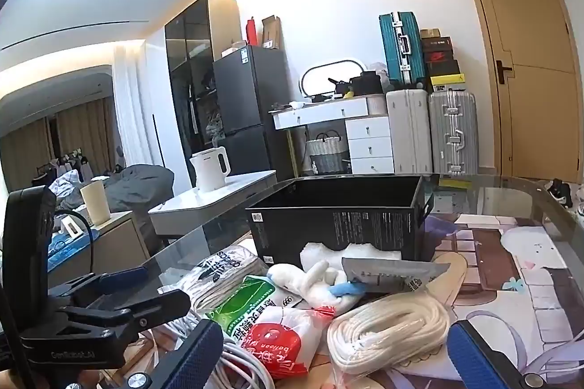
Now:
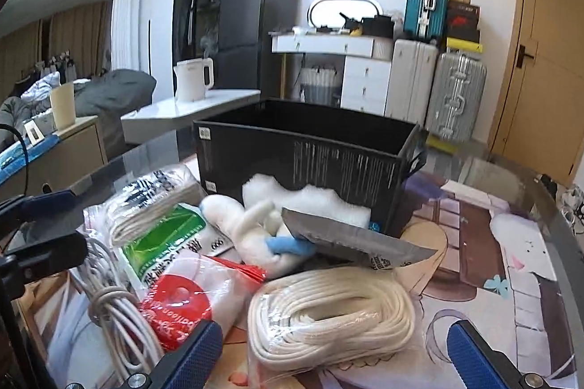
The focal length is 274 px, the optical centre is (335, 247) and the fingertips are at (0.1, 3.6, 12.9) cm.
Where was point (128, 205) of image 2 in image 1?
[202, 282]
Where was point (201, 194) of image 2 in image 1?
[262, 266]
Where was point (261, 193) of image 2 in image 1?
[315, 257]
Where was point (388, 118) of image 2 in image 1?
[398, 175]
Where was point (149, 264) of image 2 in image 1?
[236, 322]
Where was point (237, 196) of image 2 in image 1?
[296, 262]
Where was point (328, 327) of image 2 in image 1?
[386, 334]
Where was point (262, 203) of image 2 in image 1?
[319, 263]
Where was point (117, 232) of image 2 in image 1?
[197, 304]
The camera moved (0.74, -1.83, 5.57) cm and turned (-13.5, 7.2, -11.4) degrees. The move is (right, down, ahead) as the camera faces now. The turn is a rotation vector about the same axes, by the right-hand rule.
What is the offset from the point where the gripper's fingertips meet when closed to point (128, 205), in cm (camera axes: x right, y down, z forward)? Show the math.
Same point in image 1: (202, 282)
Lens distortion: too large to triangulate
Estimated depth ≈ 17.8 cm
Right of the camera ≈ -17.2 cm
Down from the camera ≈ -3.4 cm
From the fingertips = (right, down, depth) - fingertips = (-17.2, -3.4, 17.8) - (0.1, 3.6, 12.9) = (-17.3, -7.0, 4.9) cm
Between the fingers? no
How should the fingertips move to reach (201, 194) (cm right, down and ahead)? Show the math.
Same point in image 1: (262, 266)
Lens distortion: too large to triangulate
Estimated depth ≈ 22.3 cm
Right of the camera ≈ -12.1 cm
Down from the camera ≈ -4.8 cm
From the fingertips = (right, down, depth) - fingertips = (-12.1, -4.8, 22.3) - (0.1, 3.6, 12.9) = (-12.2, -8.4, 9.4) cm
Between the fingers? no
